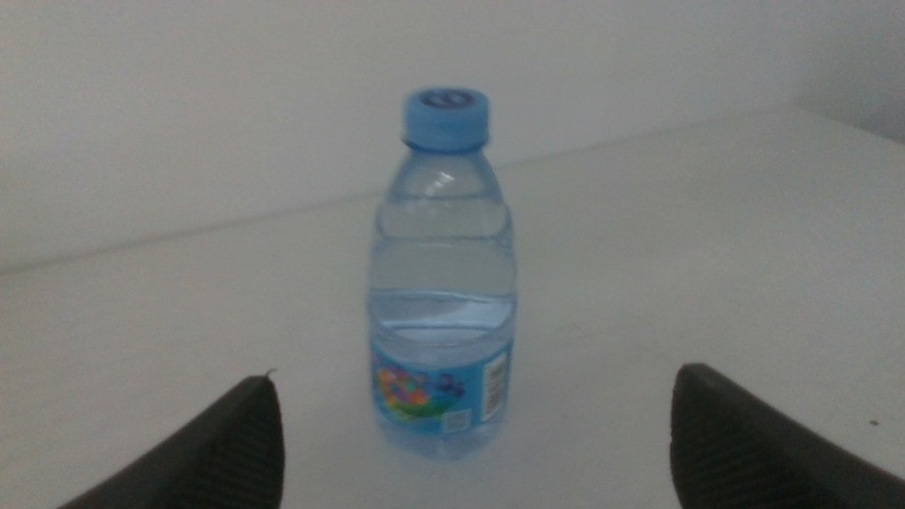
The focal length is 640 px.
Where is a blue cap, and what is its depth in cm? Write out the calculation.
Pixel: (448, 116)
Edges: (403, 120), (488, 120)
Apparent size = 488 - 403 = 85 px
Physical size ≈ 2.9 cm
Distance from the camera = focal length * physical size / apparent size = 640 * 2.9 / 85 = 21.8 cm
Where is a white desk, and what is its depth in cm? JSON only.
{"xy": [707, 241], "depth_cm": 45.7}
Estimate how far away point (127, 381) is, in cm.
34.0
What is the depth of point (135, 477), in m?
0.081
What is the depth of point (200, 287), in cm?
40.8
